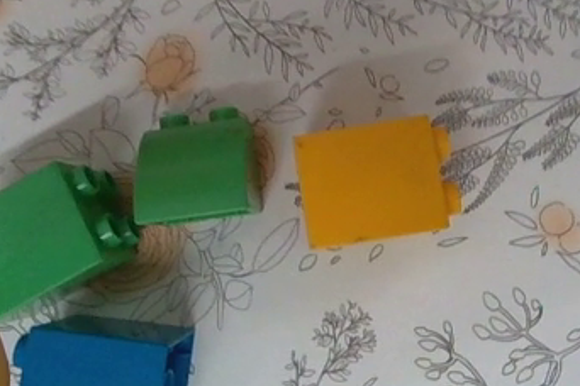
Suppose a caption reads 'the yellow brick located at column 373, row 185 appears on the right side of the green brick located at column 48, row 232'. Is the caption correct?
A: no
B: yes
B
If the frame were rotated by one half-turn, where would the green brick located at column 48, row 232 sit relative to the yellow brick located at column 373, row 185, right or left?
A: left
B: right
B
